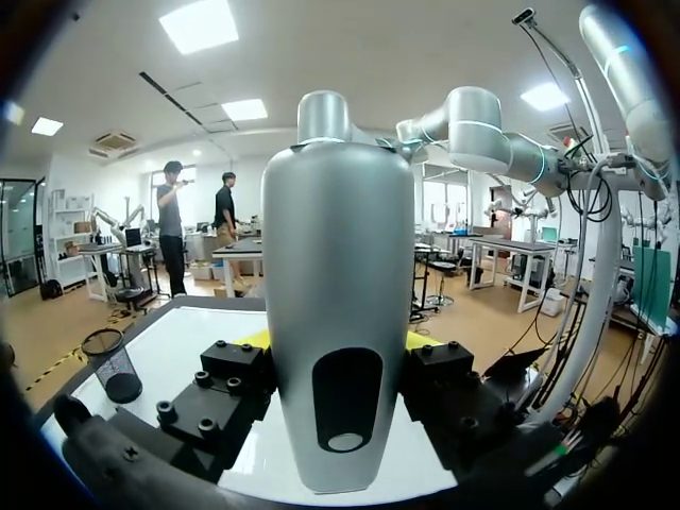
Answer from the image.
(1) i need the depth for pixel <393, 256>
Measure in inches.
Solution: about 2.8 in
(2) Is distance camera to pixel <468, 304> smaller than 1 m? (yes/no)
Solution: no
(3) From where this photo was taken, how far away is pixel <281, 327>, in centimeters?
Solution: about 7.4 cm
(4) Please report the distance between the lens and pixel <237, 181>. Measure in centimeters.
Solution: about 474.7 cm
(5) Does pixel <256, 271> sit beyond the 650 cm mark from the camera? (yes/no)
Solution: no
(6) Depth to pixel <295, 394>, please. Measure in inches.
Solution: about 2.9 in
